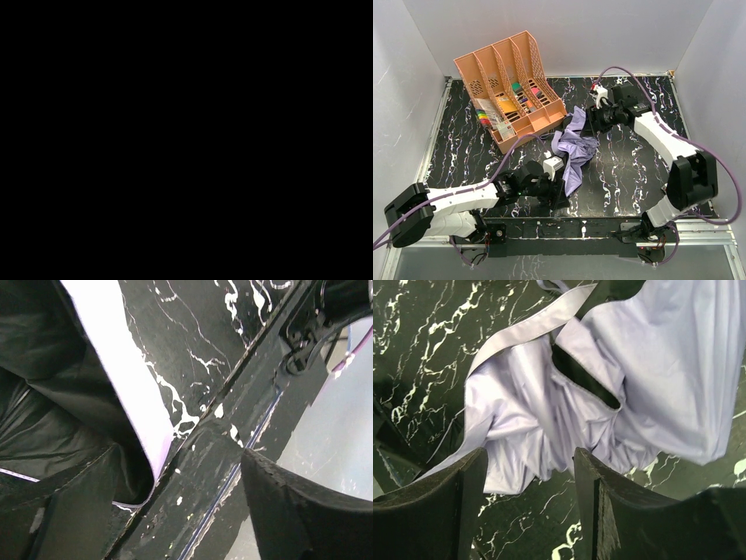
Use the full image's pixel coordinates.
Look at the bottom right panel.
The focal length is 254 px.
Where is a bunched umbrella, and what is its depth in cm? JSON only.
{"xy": [557, 408], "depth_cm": 21.6}
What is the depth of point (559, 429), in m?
0.218
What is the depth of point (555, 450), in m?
0.222
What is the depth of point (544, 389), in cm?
21.0
